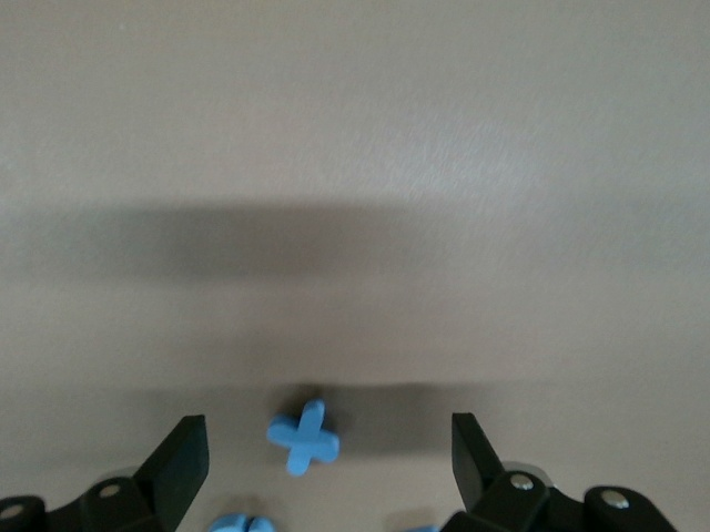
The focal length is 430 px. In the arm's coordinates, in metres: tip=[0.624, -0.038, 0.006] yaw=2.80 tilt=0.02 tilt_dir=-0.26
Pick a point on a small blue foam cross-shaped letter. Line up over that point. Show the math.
Small blue foam cross-shaped letter: pixel (303, 436)
Spot straight below the gripper: (331, 409)
Error right in the picture: about -0.010 m
Error up in the picture: about -0.007 m
Picture right, in the arm's axes = (cos(yaw), sin(yaw)) = (cos(2.80), sin(2.80)) = (-0.942, 0.335)
Picture up, in the arm's axes = (-sin(yaw), cos(yaw)) = (-0.335, -0.942)
Move = error right * picture right + error up * picture up = -0.010 * (-0.942, 0.335) + (-0.007) * (-0.335, -0.942) = (0.012, 0.003) m
Target = tip + move = (0.624, -0.038) + (0.012, 0.003) = (0.636, -0.035) m
Distance to move = sqrt(0.012^2 + 0.003^2) = 0.012 m
Lined up before moving (within 0.02 m)? 0.012 < 0.02, so yes
